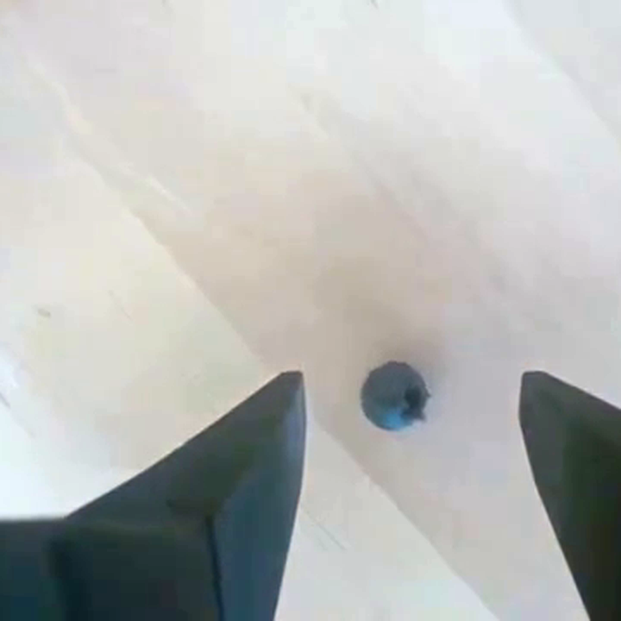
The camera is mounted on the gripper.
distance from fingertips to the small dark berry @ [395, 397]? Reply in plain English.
17 mm in a straight line.
